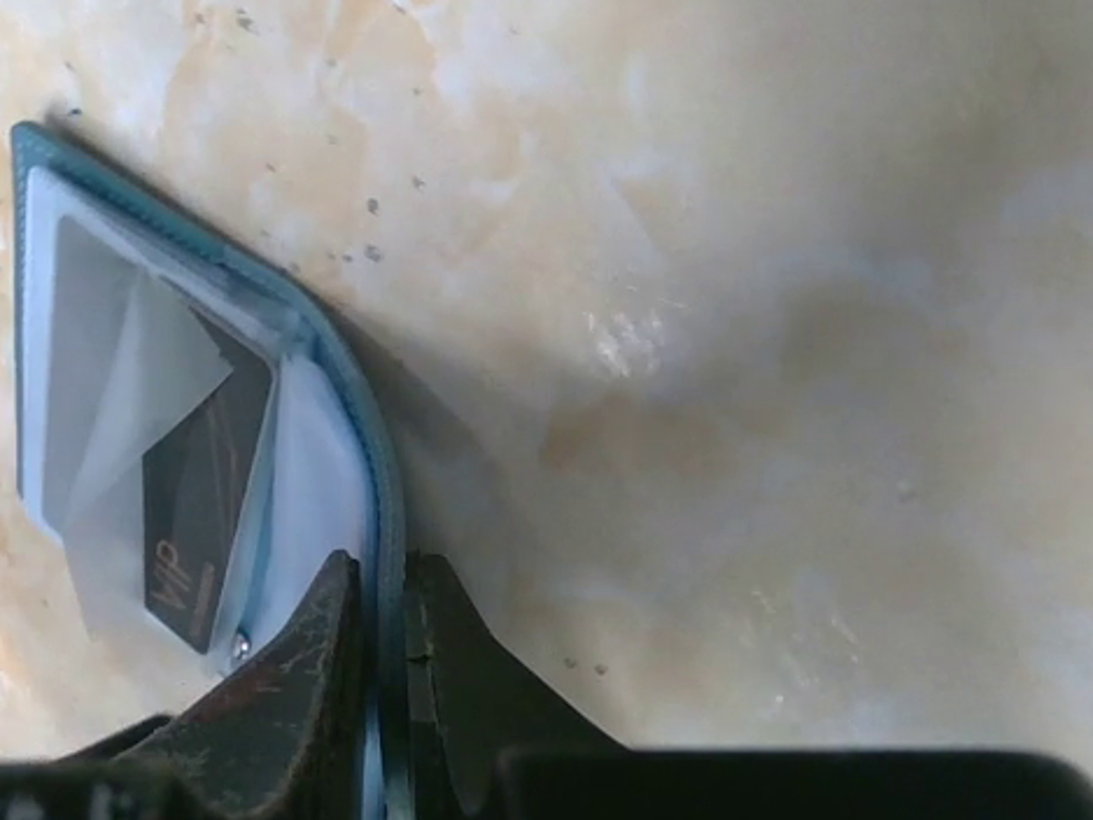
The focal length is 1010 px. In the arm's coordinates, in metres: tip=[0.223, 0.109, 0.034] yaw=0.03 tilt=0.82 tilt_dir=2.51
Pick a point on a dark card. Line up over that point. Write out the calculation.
Dark card: pixel (199, 460)
Where the gripper would land: (488, 513)
Gap right in the picture ≈ -0.062 m
Gap up in the picture ≈ -0.006 m (measured in the arm's xy plane; from this camera angle, the point appears above the landing spot)
Picture right, in the arm's axes = (cos(yaw), sin(yaw)) = (cos(0.03), sin(0.03)) = (1.000, 0.030)
Picture up, in the arm's axes = (-sin(yaw), cos(yaw)) = (-0.030, 1.000)
Move = gap right × picture right + gap up × picture up = -0.062 × (1.000, 0.030) + (-0.006) × (-0.030, 1.000) = (-0.062, -0.008) m
Goal = tip + move = (0.223, 0.109) + (-0.062, -0.008) = (0.161, 0.101) m
Distance to move = √((-0.062)² + (-0.008)²) = 0.063 m
Lined up before moving (within 0.02 m)? 0.063 ≥ 0.02, so no
